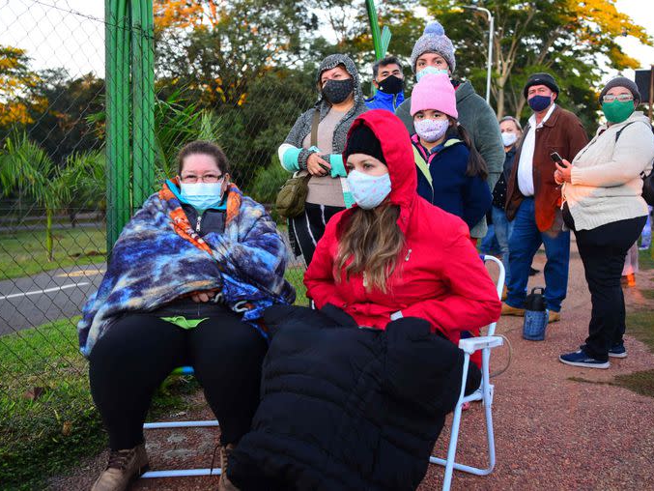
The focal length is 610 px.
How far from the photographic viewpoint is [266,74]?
18.3ft

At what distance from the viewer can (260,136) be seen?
17.3ft

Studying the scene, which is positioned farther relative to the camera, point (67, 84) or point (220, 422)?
point (67, 84)

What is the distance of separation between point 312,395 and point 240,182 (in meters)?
3.10

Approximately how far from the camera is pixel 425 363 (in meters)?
2.08

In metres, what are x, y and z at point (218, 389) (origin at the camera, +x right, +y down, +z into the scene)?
(-0.47, 0.62, 2.63)

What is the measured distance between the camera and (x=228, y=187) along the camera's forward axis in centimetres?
324

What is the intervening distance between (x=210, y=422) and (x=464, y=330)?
1593 millimetres

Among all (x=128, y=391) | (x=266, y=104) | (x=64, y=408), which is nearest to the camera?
(x=128, y=391)

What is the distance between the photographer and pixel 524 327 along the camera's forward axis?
209 inches

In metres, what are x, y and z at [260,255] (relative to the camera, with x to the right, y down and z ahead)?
(-0.32, 0.05, 2.95)

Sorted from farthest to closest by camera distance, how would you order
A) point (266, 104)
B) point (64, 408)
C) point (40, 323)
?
point (40, 323) > point (266, 104) > point (64, 408)

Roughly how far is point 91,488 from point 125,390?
54 cm

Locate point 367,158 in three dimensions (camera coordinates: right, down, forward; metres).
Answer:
(0.17, -0.37, 2.57)

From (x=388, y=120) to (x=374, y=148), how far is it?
129 millimetres

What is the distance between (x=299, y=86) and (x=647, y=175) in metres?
3.07

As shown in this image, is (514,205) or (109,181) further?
(514,205)

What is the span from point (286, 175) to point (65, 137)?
2.36 meters

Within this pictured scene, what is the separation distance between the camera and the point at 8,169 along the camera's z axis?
4.42 meters

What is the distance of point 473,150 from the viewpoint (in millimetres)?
3534

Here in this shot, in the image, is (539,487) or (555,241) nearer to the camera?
(539,487)

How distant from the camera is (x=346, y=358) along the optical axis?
6.95 ft

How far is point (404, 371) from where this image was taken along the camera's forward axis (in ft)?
6.79
